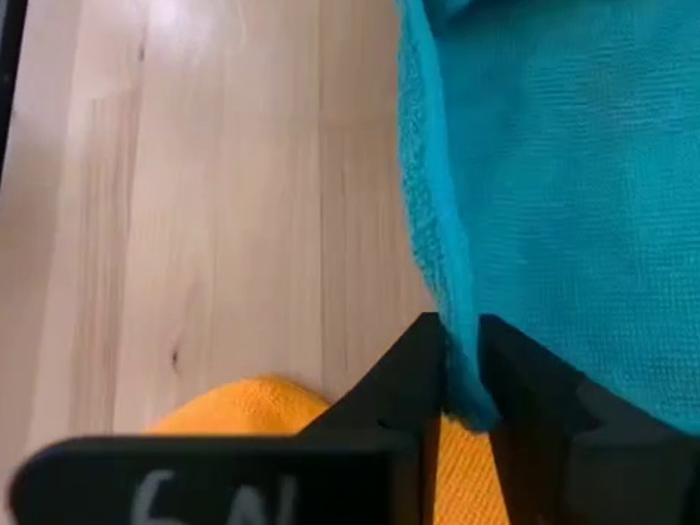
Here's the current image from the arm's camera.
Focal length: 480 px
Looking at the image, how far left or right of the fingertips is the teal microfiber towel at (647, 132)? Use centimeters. Right 5.7 cm.
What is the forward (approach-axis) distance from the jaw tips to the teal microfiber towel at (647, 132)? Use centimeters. Approx. 5.1 cm.
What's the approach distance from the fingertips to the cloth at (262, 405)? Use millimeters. Approx. 35 mm.
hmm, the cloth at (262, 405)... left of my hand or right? Left.
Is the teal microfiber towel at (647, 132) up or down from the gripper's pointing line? Up.
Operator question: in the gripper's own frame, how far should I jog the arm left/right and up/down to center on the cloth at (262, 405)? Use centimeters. Left 6.3 cm; down 4.5 cm.
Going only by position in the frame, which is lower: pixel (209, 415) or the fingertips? Pixel (209, 415).
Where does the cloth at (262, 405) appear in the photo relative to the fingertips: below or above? Below.
